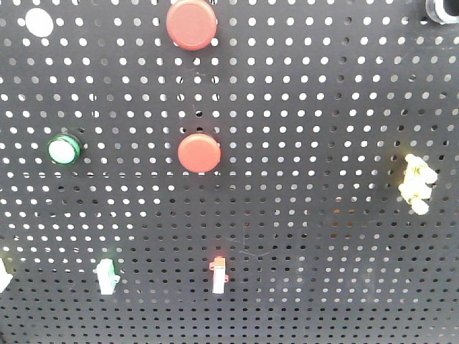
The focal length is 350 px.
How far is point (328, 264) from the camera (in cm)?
40.9
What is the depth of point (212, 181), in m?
0.359
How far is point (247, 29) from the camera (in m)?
0.296
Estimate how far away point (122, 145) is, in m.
0.339
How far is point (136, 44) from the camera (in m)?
0.301
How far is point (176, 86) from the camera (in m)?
0.316
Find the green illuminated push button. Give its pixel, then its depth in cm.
(62, 150), 32.9 cm
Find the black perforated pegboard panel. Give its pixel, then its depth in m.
(172, 171), 0.353 m
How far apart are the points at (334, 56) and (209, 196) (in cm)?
17.9
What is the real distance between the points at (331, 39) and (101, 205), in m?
0.275
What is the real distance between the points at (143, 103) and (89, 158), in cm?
8.1
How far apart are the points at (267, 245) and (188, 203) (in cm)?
10.1
